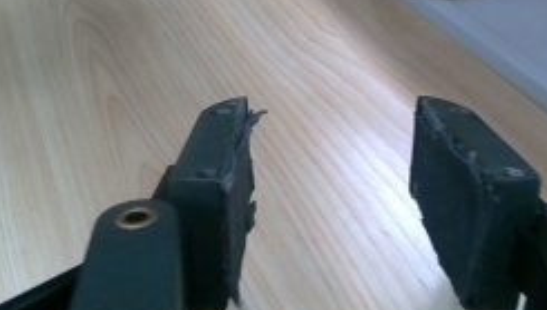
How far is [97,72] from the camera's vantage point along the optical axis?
0.31 metres

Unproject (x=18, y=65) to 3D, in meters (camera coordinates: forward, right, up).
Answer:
(0.333, -0.173, 0.061)

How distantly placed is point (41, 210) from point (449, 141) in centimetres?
24.0

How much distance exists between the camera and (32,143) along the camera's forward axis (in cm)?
29.3

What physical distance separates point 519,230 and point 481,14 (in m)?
0.21

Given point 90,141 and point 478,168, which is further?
point 90,141

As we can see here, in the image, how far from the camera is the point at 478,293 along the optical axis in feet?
0.26

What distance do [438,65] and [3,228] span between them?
24.6 centimetres

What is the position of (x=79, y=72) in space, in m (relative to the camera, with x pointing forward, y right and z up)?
(0.314, -0.125, 0.054)

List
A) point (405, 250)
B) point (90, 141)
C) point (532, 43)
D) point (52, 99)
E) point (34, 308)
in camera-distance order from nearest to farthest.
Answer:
point (34, 308)
point (405, 250)
point (532, 43)
point (90, 141)
point (52, 99)

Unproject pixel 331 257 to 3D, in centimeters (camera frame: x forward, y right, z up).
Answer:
(21.3, 2.5, -4.4)

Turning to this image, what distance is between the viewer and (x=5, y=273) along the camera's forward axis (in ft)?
0.83

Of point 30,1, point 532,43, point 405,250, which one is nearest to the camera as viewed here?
point 405,250

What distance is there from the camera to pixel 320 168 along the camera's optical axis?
0.776 feet

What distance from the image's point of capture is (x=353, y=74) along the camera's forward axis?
10.21 inches

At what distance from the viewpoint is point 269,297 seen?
0.694ft

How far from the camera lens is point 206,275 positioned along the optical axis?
78 mm

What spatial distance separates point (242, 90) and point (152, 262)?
216 millimetres

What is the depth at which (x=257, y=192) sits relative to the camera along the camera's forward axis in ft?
0.78

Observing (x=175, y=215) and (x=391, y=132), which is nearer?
(x=175, y=215)

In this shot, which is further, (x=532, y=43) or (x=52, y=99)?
(x=52, y=99)

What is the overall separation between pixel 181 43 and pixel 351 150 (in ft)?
0.45

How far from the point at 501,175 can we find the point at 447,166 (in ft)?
0.04
